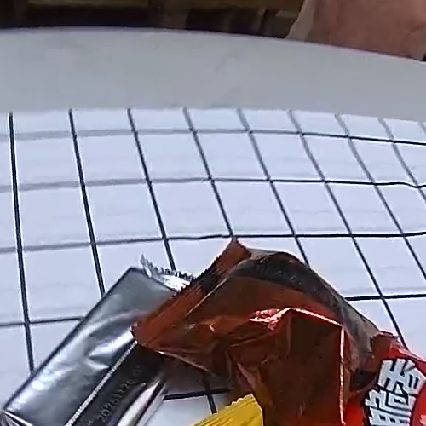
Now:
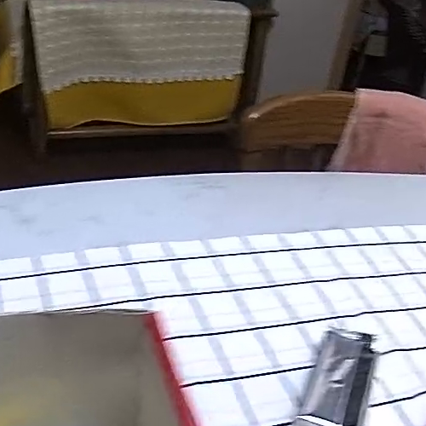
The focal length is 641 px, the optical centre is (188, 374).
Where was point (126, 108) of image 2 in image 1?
out of view
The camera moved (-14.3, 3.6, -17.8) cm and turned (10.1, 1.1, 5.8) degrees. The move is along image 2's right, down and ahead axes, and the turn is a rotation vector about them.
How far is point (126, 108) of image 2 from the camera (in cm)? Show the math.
Same point in image 1: out of view, so can't triangulate
Depth: about 193.4 cm
